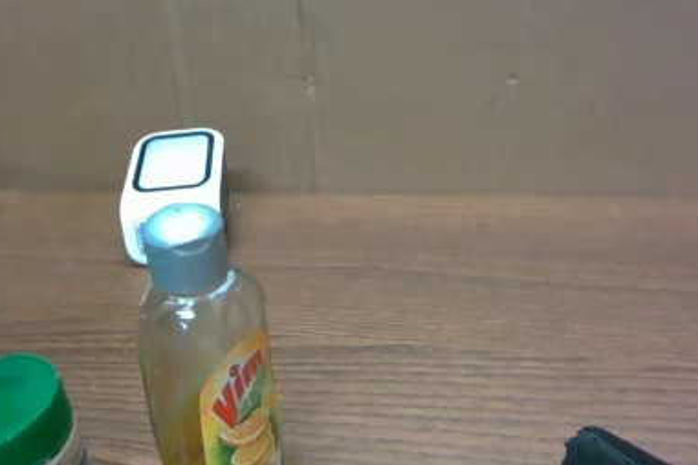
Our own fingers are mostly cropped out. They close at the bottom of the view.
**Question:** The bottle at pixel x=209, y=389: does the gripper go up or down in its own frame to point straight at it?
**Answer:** Down

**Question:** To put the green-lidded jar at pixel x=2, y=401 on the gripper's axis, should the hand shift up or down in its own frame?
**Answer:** Down

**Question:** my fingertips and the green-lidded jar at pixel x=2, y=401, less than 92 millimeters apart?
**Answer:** No

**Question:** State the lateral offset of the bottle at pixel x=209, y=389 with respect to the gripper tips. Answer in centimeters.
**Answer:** Left by 2.8 centimeters

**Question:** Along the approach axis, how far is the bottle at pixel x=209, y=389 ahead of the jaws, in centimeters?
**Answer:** Approx. 11.1 centimeters

